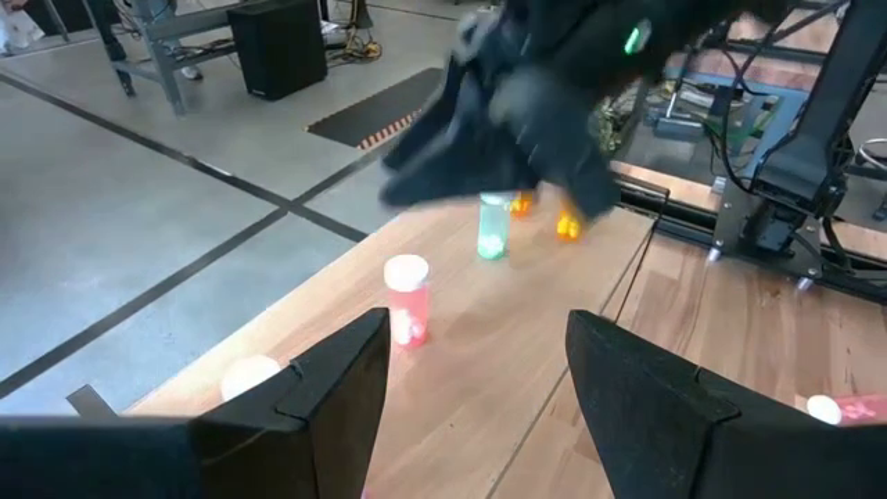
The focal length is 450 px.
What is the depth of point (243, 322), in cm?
156.5
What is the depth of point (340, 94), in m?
3.264
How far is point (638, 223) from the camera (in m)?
0.416
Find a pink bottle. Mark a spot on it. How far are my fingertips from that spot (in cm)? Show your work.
Where the fingertips would meet: at (488, 331), depth ~ 11.0 cm
Pink bottle: at (408, 269), depth ~ 26.8 cm
Ahead = object depth - fingertip depth = 26.8 - 11.0 = 15.8 cm
Right of the fingertips ~ -3.3 cm
Down from the fingertips ~ -0.9 cm
Total distance = sqrt(ahead**2 + right**2 + down**2) = sqrt(15.8**2 + (-3.3)**2 + (-0.9)**2) = 16.2 cm
